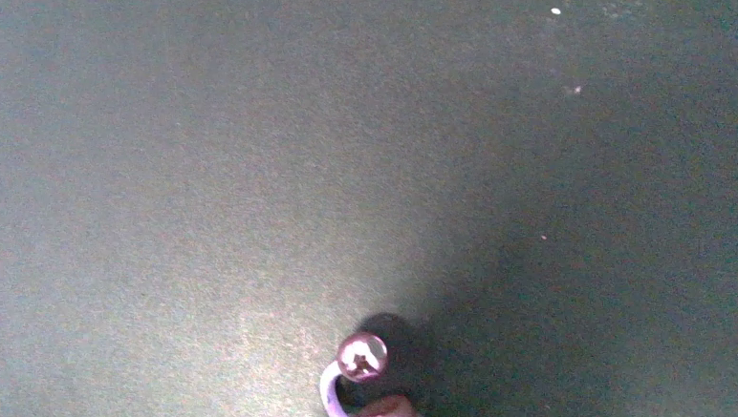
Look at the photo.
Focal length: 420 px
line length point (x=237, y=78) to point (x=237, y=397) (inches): 3.8
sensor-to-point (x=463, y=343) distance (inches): 4.2
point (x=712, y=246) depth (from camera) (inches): 3.6
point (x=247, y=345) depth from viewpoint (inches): 4.8
